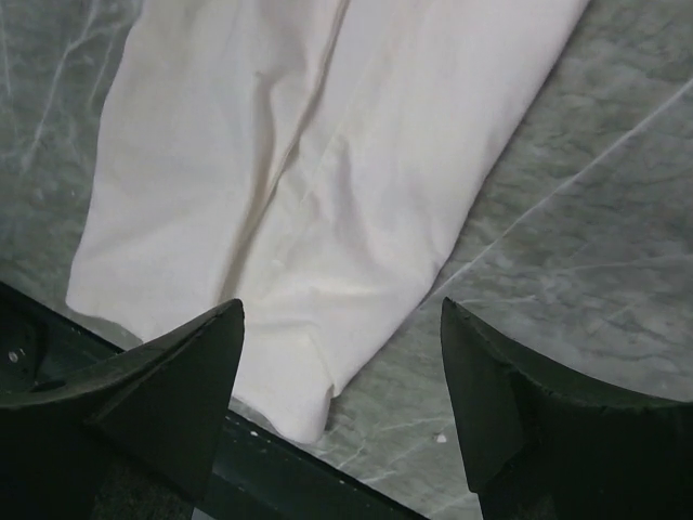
camera to the spot at pixel column 548, row 51 longer than camera to the spot at pixel column 99, row 446?
Yes
Note to self: check how much farther the spot at pixel column 620, row 22 is from the camera than the spot at pixel column 514, row 477.
Roughly 11.3 cm
From the camera, how far is the spot at pixel column 367, row 332?
Roughly 27.3 cm
Checking: how far is the spot at pixel column 345, row 473 from my camera right now?
Roughly 32.9 cm
How far back from the lens is the spot at pixel column 49, row 328?
Roughly 37.5 cm
How far does the spot at pixel column 345, row 473 sit from the spot at pixel column 99, row 446?
Roughly 29.8 cm
